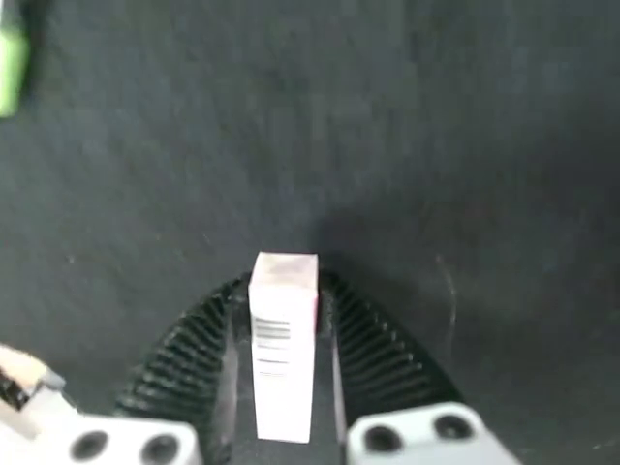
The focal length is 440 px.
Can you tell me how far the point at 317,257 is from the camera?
13.0 cm

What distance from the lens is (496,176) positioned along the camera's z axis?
10.3cm

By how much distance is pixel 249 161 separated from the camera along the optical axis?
0.385ft

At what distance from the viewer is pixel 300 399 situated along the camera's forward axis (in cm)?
13.7

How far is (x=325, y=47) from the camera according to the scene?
9.7 centimetres

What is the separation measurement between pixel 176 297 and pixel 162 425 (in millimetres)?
84

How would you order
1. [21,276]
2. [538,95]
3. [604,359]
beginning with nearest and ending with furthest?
1. [538,95]
2. [604,359]
3. [21,276]

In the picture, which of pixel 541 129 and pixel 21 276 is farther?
pixel 21 276

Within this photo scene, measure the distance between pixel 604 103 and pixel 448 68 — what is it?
32mm

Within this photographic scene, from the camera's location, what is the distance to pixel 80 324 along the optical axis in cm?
18.3

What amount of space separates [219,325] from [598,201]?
93 mm

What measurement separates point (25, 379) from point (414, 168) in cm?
22.6

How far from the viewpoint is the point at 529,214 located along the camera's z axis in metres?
0.106

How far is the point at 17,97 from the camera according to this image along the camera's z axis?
12.5 cm

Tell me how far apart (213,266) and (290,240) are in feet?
0.100

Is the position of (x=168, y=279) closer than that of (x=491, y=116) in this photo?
No

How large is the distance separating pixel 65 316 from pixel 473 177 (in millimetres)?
167

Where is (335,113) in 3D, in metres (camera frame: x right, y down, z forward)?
(0.007, -0.027, 0.104)

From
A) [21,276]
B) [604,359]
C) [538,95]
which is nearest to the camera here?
[538,95]

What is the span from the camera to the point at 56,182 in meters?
0.140

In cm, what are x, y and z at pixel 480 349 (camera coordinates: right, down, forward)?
(5.4, 3.7, 13.5)

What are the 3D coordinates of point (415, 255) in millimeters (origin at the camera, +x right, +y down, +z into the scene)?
(30, 7, 121)

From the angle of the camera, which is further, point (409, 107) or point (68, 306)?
point (68, 306)
